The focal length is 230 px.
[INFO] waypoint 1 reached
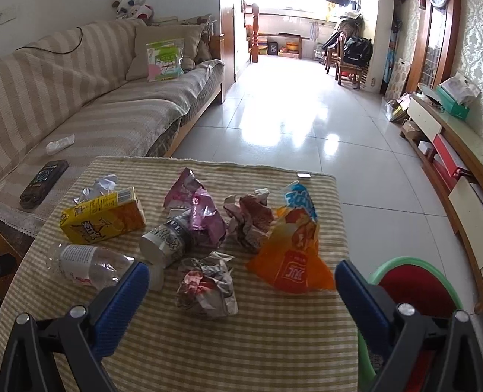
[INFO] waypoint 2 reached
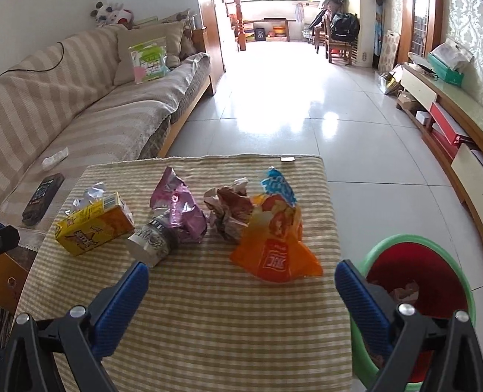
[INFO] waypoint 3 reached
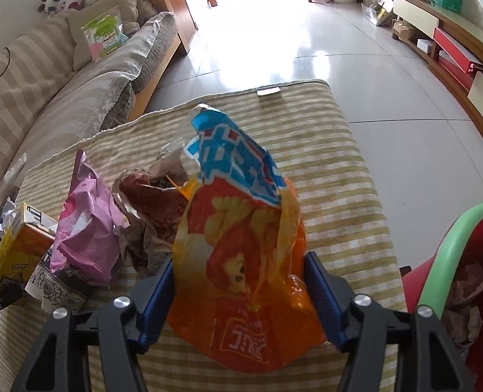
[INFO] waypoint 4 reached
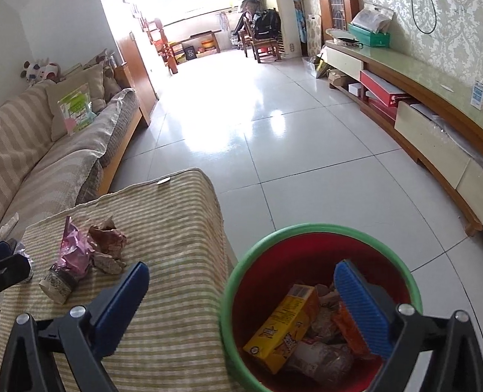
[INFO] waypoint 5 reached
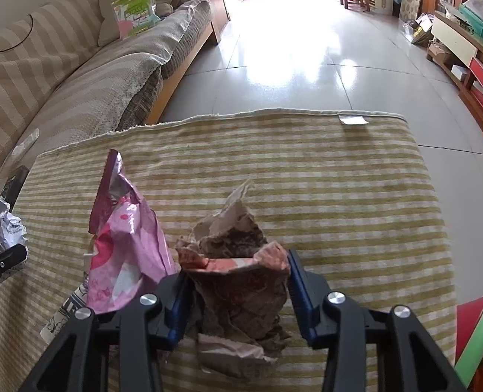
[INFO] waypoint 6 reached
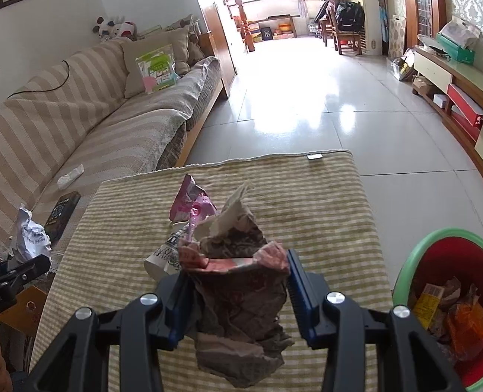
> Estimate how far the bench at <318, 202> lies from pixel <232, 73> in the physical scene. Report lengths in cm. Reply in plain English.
Close to 219.0 cm.
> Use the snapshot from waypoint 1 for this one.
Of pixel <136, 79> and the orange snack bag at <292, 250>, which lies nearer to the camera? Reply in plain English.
The orange snack bag at <292, 250> sits closer.
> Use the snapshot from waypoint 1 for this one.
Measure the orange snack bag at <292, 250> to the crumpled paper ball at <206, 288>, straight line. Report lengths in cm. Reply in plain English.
Approximately 11.2 cm.
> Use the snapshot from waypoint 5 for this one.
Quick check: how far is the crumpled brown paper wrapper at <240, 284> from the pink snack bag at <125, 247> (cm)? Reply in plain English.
Roughly 6.5 cm in a straight line.
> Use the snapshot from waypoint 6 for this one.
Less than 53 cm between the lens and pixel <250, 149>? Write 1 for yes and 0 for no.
0
